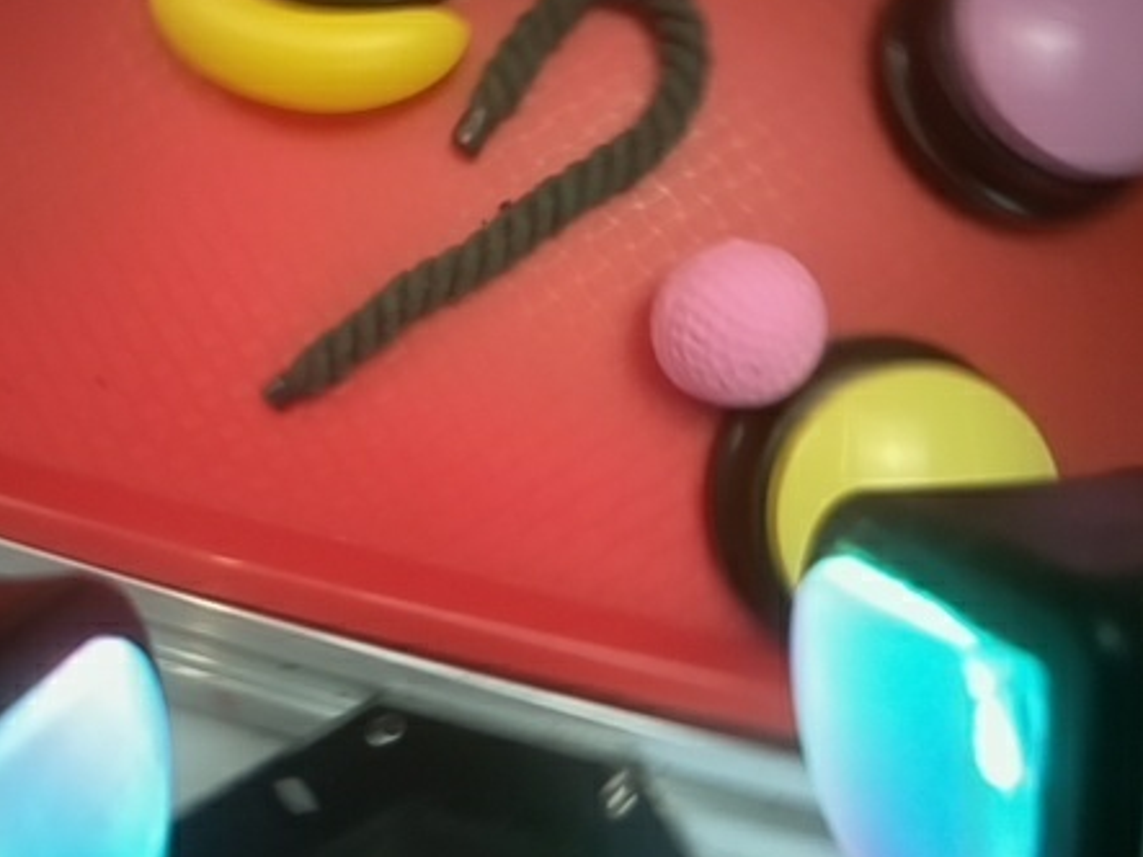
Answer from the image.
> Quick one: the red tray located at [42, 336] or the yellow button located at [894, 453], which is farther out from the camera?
The red tray
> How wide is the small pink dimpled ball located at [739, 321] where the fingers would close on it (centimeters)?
4 cm
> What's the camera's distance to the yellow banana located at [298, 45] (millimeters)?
213 mm
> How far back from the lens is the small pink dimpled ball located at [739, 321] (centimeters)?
20 cm
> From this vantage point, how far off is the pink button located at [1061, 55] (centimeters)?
20 cm
